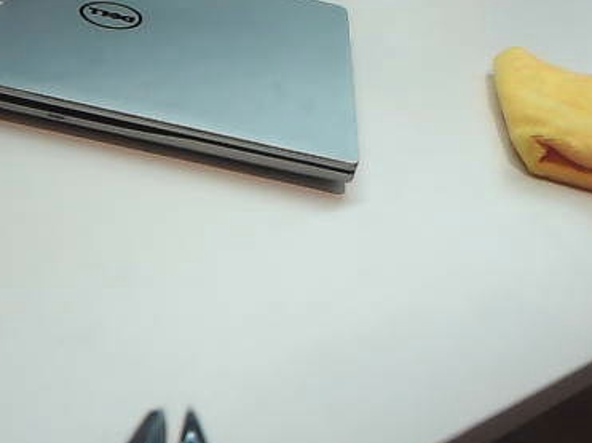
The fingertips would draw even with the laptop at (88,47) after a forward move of 33.8 cm.
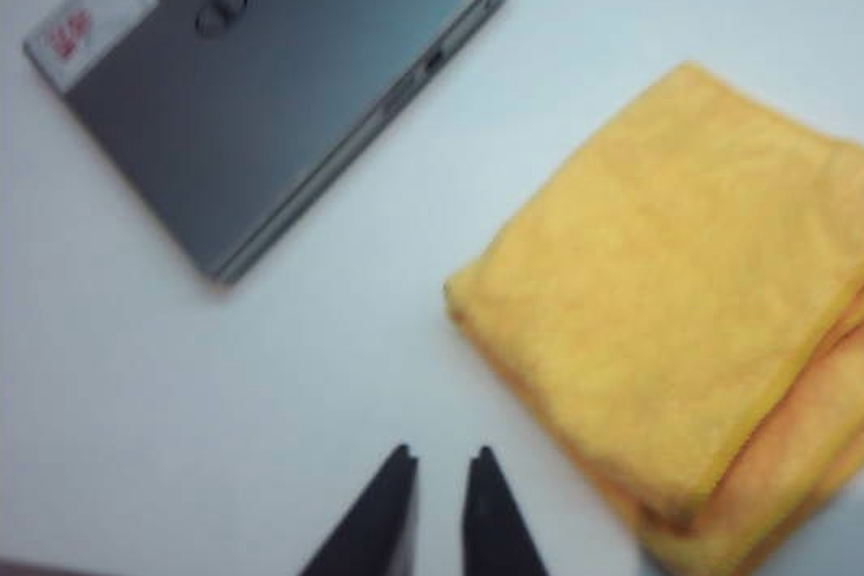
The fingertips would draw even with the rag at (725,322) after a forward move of 13.5 cm.
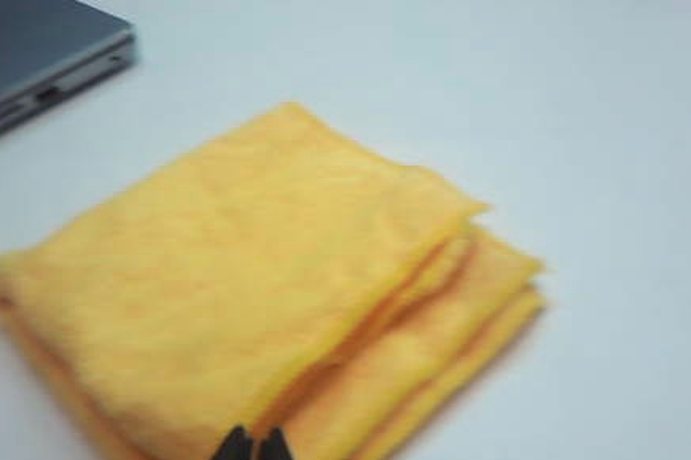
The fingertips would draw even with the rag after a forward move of 12.4 cm.
